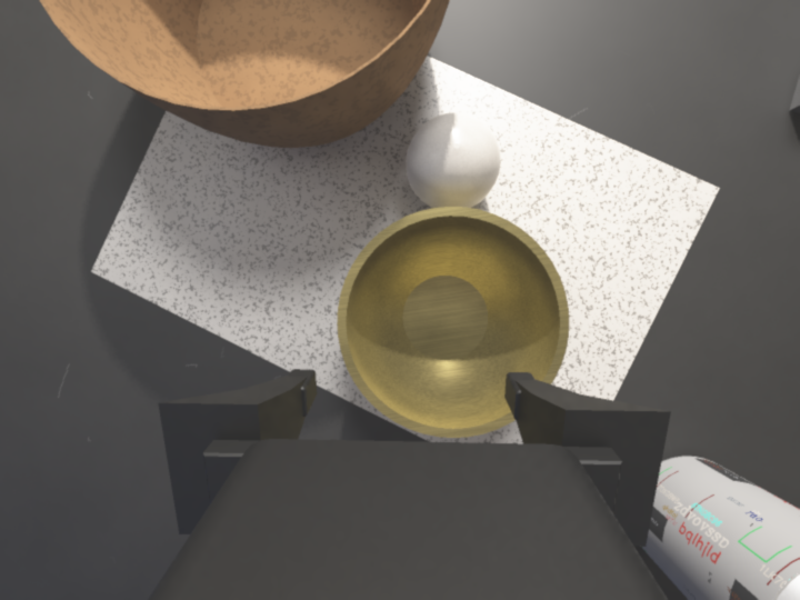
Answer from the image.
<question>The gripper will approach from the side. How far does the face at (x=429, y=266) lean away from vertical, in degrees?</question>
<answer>47</answer>
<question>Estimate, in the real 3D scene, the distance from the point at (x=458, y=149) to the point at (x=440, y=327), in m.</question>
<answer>0.112</answer>
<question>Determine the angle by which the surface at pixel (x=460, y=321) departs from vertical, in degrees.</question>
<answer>90</answer>
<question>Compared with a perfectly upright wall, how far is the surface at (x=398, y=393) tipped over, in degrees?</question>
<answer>19</answer>
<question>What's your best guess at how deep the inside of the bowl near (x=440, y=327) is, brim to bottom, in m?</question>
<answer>0.055</answer>
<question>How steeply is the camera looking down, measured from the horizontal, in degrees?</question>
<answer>87</answer>
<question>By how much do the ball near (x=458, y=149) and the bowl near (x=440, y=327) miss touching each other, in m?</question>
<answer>0.008</answer>
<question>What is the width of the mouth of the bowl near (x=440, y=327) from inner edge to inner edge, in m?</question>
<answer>0.113</answer>
